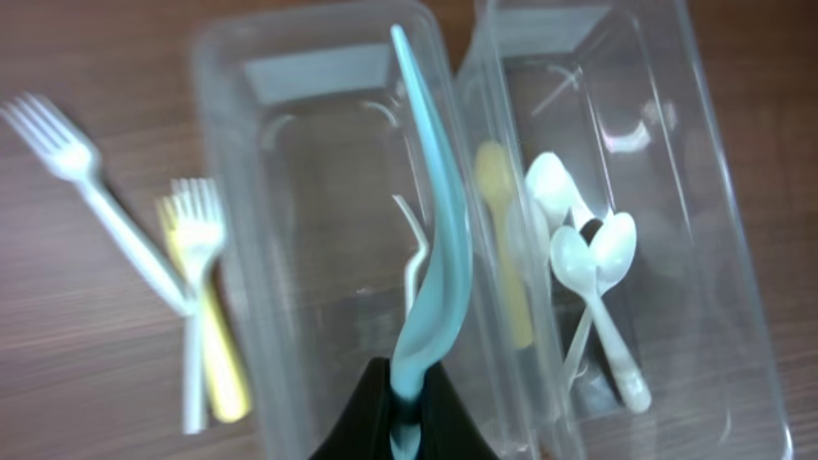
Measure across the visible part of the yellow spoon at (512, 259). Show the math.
True size ≈ 16.2 cm
Opposite edges: (487, 143), (531, 343)
Size in the image = sqrt((531 - 487)^2 + (343 - 143)^2) = 205 px
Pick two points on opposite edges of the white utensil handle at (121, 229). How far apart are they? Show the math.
True size ≈ 11.5 cm
Opposite edges: (81, 182), (187, 305)
Size in the image = sqrt((187 - 81)^2 + (305 - 182)^2) = 162 px
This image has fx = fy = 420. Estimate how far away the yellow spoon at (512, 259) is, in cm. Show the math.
Distance = focal length * true size / size in the image = 420 * 16.2 / 205 = 33.2 cm
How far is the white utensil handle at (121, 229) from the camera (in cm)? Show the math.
Distance = focal length * true size / size in the image = 420 * 11.5 / 162 = 29.8 cm
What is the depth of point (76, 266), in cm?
28.5
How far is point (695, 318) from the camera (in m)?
0.34
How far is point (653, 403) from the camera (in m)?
0.33
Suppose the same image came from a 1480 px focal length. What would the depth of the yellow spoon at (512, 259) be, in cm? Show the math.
Distance = focal length * true size / size in the image = 1480 * 16.2 / 205 = 117.0 cm
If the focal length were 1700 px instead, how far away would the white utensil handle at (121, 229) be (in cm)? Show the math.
Distance = focal length * true size / size in the image = 1700 * 11.5 / 162 = 120.7 cm
